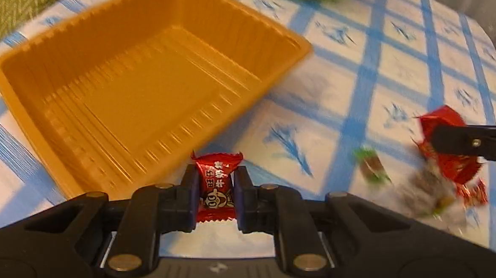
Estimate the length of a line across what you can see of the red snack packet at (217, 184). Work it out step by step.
True size ≈ 3.3 cm
Edge pixels: (217, 153), (219, 220)
Size in the image = √((219 − 217)² + (220 − 153)²) = 67 px
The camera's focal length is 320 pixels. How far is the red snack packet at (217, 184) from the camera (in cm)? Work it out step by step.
Depth = focal length × true size / size in the image = 320 × 3.3 / 67 = 15.8 cm
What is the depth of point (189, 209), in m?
0.098
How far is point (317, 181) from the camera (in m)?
0.287
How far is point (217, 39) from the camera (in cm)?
39.4
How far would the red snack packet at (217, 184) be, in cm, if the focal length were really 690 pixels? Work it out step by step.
Depth = focal length × true size / size in the image = 690 × 3.3 / 67 = 34.0 cm
